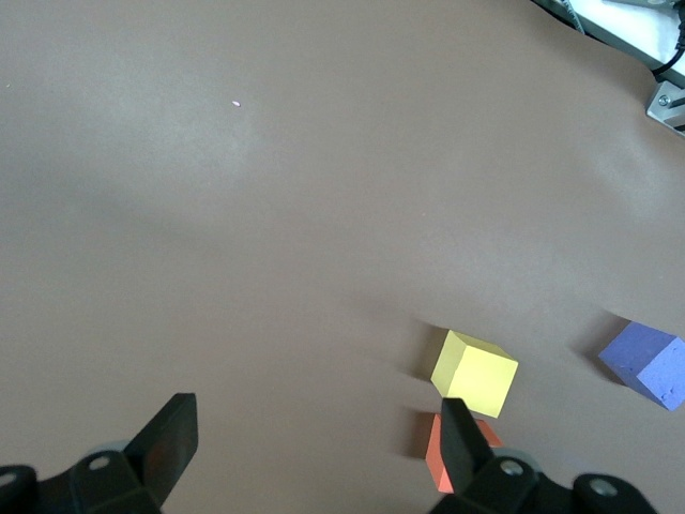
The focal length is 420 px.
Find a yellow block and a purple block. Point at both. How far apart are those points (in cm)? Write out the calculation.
Yellow block: at (474, 372), depth ≈ 42.2 cm
Purple block: at (645, 356), depth ≈ 44.1 cm
Offset in the image plane ≈ 19.1 cm
Depth offset = 44.1 − 42.2 = 1.9 cm
Total distance = √(offset in the image plane² + depth offset²) = √(19.1² + 1.9²) = 19.2 cm
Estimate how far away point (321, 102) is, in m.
0.444
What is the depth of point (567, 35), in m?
0.449
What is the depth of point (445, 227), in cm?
46.5
